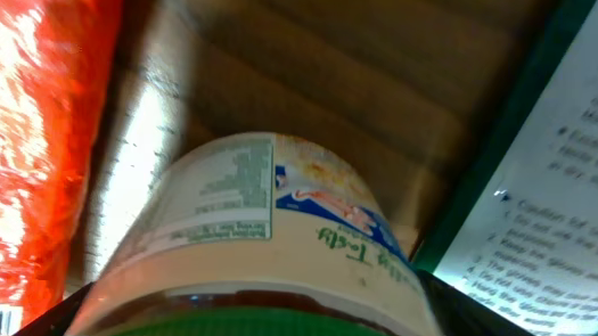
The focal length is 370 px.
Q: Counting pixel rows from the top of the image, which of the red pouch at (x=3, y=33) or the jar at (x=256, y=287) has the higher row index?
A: the jar
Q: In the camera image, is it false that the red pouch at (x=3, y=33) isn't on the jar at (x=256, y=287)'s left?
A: yes
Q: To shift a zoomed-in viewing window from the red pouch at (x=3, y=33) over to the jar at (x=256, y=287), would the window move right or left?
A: right
